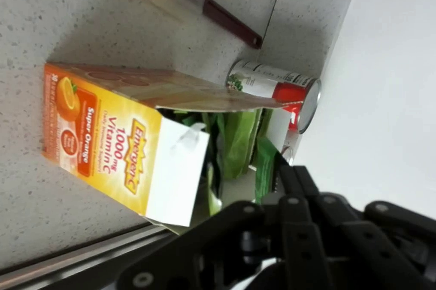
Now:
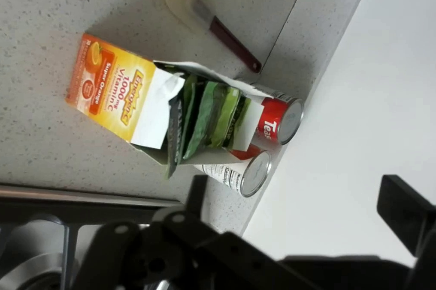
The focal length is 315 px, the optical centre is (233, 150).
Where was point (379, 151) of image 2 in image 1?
[410, 124]
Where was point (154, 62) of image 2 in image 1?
[158, 108]
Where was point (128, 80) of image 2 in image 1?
[124, 133]
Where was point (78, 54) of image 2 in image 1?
[44, 94]
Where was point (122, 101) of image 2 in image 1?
[121, 162]
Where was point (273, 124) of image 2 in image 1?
[291, 116]
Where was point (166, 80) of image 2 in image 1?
[181, 136]
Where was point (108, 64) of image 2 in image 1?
[90, 110]
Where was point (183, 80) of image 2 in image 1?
[206, 135]
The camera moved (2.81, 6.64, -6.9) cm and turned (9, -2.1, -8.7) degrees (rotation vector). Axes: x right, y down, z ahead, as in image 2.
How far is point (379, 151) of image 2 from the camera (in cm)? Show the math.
Same point in image 1: (410, 124)
Lens distortion: small
Corrected for the turn = (410, 124) rotated by (-9, 2.1, 8.7) degrees = (425, 202)
Disparity in y = 202 - 151 = 51 px
Pixels from centre = 202 - 150 = 52 px
Depth = (focal length · move down - pixels from centre · move ahead) / disparity = (315 · 6.64 - 52 · (-6.9)) / 51 = (2091.6 - (-358.8)) / 51 = 2450.4 / 51 = 48.0 cm
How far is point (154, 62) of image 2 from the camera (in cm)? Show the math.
Same point in image 1: (158, 108)
Lens distortion: small
Corrected for the turn = (158, 108) rotated by (-9, 2.1, 8.7) degrees = (174, 148)
Disparity in y = 148 - 62 = 86 px
Pixels from centre = 148 - 150 = -2 px
Depth = (focal length · move down - pixels from centre · move ahead) / disparity = (315 · 6.64 - (-2) · (-6.9)) / 86 = (2091.6 - 13.8) / 86 = 2077.8 / 86 = 24.2 cm
